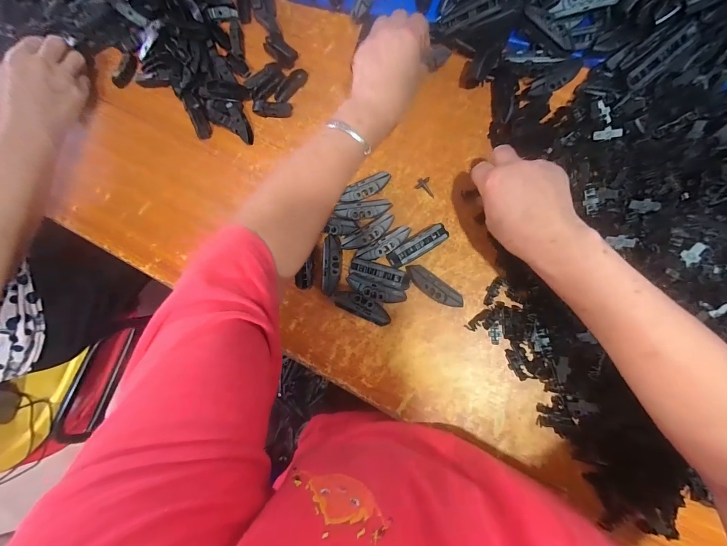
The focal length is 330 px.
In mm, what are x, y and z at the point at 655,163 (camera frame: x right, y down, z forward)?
(290, -108, 325)

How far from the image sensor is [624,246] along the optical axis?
327 millimetres

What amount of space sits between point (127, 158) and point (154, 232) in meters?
0.125

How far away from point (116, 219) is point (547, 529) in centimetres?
57.0

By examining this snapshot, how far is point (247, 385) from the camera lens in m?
0.208

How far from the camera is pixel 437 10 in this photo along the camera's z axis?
406mm

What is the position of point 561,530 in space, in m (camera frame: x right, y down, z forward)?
(0.137, 0.178, 0.223)

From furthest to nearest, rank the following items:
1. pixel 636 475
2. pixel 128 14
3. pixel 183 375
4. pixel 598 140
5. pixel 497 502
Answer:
pixel 128 14, pixel 598 140, pixel 636 475, pixel 497 502, pixel 183 375

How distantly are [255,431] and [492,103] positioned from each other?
0.436 meters

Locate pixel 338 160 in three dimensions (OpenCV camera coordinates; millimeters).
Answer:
(-25, -110, 323)

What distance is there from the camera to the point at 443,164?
405 millimetres

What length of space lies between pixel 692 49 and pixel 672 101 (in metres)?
0.056

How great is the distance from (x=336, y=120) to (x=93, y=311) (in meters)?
0.598

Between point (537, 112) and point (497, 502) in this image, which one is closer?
point (497, 502)

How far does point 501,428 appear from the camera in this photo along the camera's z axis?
351 millimetres

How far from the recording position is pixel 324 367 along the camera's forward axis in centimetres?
38.2

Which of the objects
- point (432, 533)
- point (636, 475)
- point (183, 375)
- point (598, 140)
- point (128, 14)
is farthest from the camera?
point (128, 14)

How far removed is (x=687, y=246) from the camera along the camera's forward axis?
0.299 m

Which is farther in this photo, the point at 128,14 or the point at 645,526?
the point at 128,14

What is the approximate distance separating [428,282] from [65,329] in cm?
65.7

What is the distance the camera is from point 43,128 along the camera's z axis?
42.1 centimetres

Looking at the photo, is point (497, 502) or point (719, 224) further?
point (719, 224)

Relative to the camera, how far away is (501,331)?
1.198 feet
